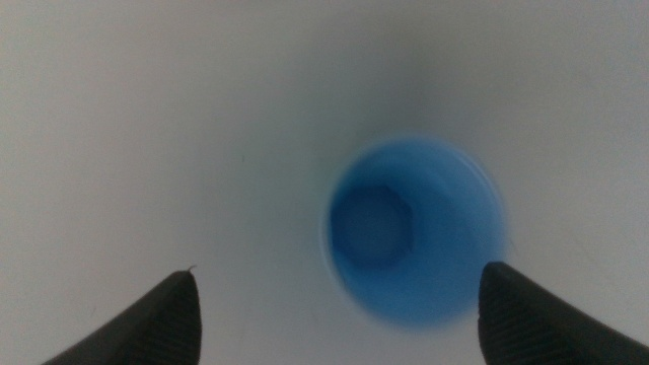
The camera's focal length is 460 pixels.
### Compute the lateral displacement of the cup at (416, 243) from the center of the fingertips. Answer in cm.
right 4.4 centimetres

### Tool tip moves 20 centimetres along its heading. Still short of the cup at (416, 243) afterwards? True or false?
false

